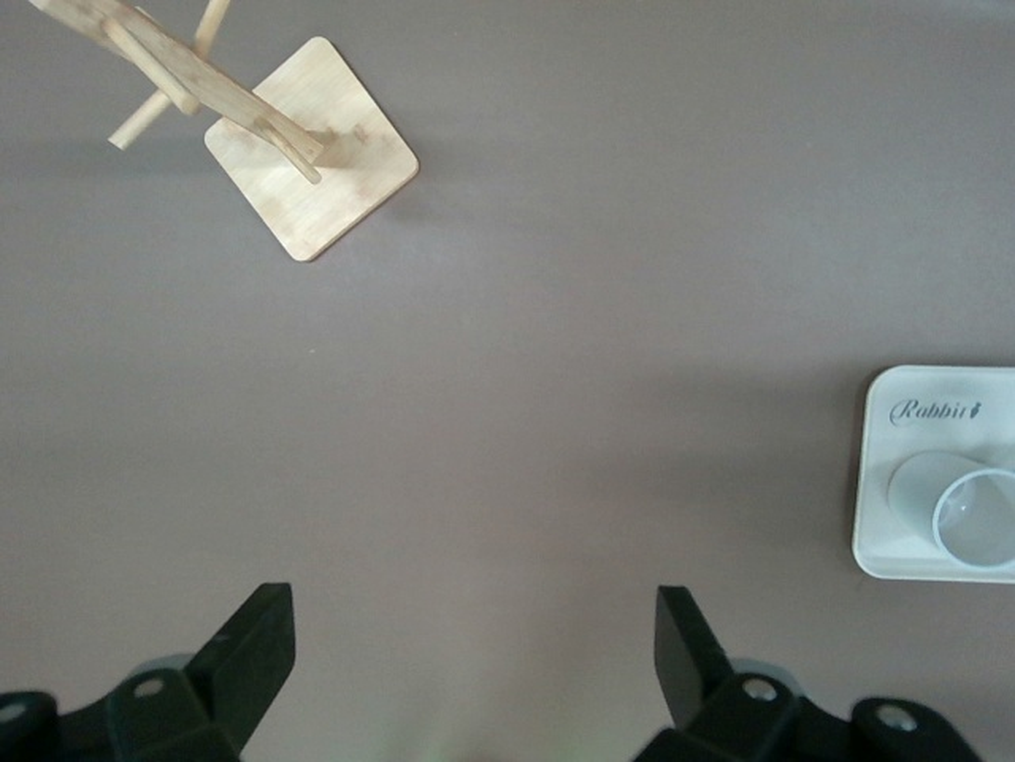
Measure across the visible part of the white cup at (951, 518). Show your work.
True span ≈ 9.7 cm
Opposite edges: (951, 454), (951, 558)
Span in the image = 558 - 454 = 104 px
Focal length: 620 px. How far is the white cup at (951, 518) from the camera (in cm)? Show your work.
Distance from the camera = focal length · true span / span in the image = 620 · 9.7 / 104 = 57.8 cm
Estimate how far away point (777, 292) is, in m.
0.610
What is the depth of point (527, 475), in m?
0.648
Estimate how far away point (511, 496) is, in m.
0.652
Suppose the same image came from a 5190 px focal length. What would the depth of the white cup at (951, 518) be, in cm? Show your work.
Distance from the camera = focal length · true span / span in the image = 5190 · 9.7 / 104 = 484.1 cm
